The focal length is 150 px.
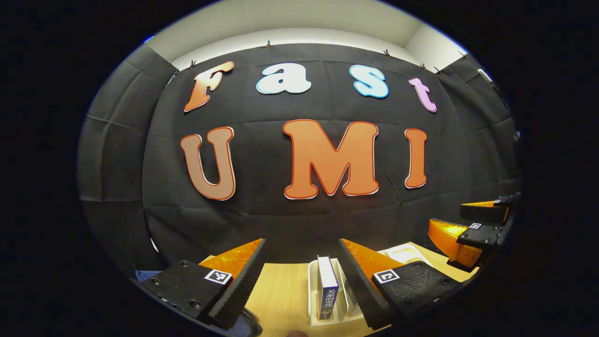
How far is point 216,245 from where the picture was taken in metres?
0.60

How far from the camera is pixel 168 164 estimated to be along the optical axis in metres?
0.53

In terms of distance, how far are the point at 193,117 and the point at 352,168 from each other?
74.1 cm

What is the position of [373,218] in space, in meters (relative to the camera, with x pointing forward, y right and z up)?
(0.533, 0.310, -0.214)

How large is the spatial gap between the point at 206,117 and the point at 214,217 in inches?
20.20

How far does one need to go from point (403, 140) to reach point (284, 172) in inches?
20.14

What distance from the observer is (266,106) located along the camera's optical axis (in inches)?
20.46

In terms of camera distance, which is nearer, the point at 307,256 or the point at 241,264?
the point at 241,264

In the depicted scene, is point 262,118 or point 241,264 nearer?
point 241,264

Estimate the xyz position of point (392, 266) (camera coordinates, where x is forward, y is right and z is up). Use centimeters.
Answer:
(6.7, 6.4, -7.2)

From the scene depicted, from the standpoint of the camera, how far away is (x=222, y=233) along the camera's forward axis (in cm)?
59.1

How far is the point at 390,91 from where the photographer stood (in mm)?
503

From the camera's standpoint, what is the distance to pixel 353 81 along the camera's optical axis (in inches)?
20.05

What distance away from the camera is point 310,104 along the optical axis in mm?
515

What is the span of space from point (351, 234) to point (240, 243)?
19.91 inches

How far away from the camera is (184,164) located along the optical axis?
0.56m

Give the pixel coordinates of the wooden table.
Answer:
(281, 290)

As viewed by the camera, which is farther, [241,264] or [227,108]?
[227,108]

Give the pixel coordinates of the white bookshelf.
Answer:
(312, 300)

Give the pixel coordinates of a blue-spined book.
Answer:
(326, 287)
